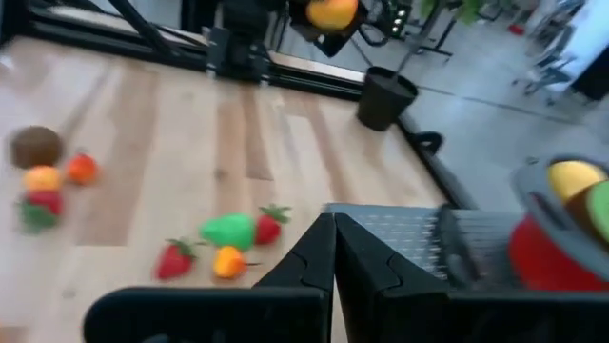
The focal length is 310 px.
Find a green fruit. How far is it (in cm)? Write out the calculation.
Pixel: (226, 230)
Edges: (203, 224), (254, 235)
Size in pixels = sqrt((254 - 203)^2 + (235 - 224)^2) = 52 px
Real size ≈ 6.0 cm
Distance from the camera = focal length * real size / size in pixels = 310 * 6.0 / 52 = 35.8 cm
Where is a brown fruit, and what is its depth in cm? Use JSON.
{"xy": [36, 146], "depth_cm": 33.8}
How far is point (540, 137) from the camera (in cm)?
359.6
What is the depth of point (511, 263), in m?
0.265
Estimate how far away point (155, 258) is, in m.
0.317
